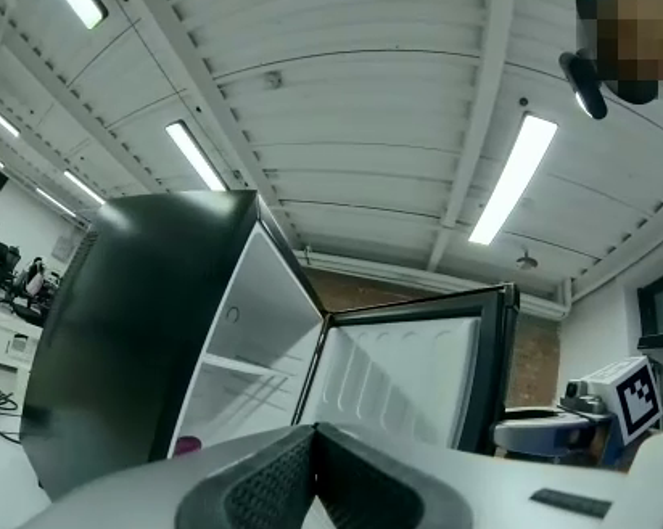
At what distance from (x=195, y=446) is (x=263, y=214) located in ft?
1.677

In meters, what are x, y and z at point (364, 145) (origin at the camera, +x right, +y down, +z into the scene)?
(0.285, -1.019, 2.033)

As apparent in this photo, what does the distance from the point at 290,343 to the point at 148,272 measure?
38.7 cm

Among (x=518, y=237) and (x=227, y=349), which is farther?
(x=518, y=237)

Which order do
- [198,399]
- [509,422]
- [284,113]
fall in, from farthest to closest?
[284,113], [198,399], [509,422]

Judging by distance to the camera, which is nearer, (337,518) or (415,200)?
(337,518)

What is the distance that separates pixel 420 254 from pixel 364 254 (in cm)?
79.3

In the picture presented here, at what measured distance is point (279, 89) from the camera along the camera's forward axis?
1729 mm

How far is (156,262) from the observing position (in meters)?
0.226

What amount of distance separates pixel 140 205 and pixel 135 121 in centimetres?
310.1

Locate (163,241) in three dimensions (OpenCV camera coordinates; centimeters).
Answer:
(-18.5, -3.1, 23.8)

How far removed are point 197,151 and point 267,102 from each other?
2.508 feet

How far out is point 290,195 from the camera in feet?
9.429

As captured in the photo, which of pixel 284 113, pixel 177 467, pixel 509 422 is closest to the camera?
pixel 177 467

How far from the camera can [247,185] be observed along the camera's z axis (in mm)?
2844

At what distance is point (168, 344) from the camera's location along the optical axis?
179 millimetres

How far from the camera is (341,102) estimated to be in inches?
68.13

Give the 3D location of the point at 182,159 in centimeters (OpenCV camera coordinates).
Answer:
(-178.1, -135.1, 264.5)

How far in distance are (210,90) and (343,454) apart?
2.471 meters

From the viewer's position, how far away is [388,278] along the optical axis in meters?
3.160

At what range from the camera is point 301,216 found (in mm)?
3158

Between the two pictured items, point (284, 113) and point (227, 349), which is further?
point (284, 113)

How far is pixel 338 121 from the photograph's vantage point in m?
1.891
